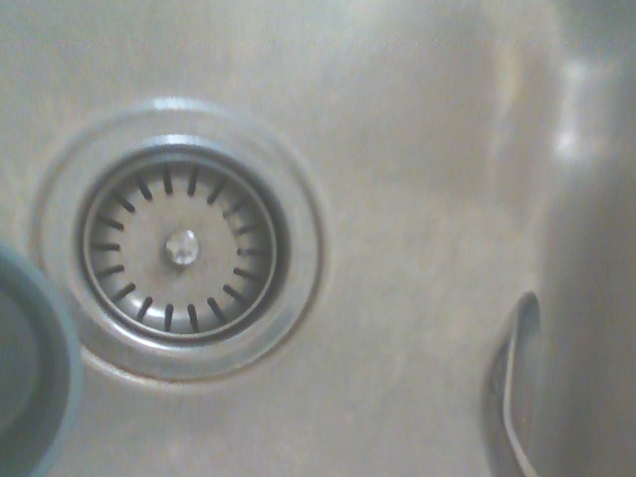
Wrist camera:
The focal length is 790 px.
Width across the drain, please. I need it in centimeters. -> About 11 cm.
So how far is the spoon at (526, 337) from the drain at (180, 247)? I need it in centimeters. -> About 16 cm.
